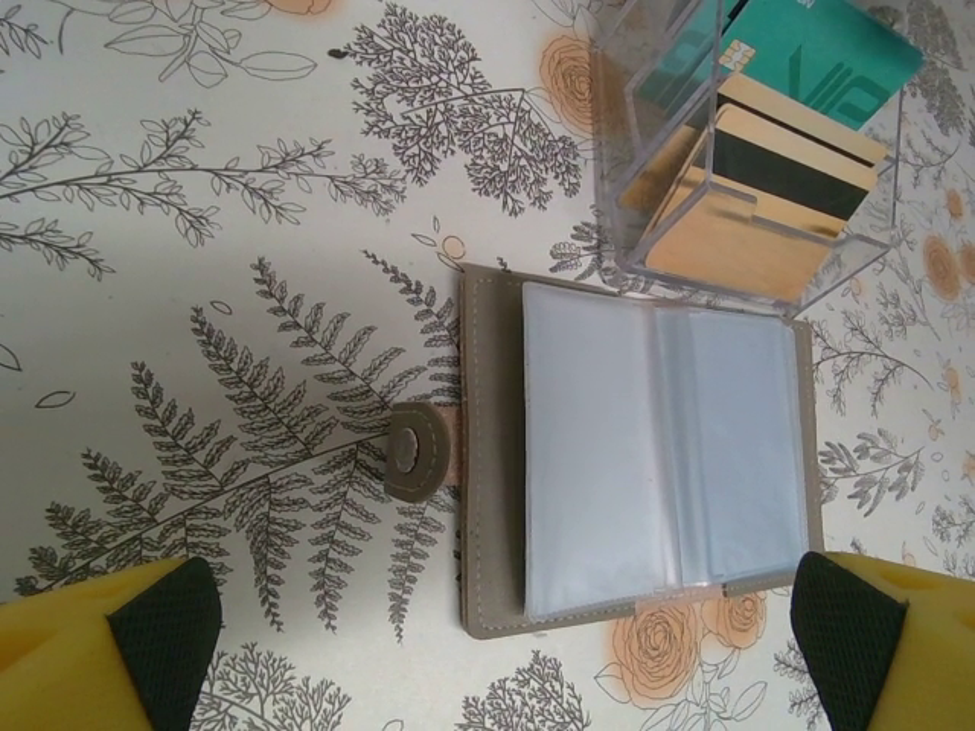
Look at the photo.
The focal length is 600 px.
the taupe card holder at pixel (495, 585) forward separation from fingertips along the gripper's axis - 5 cm
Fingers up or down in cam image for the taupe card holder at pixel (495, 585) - down
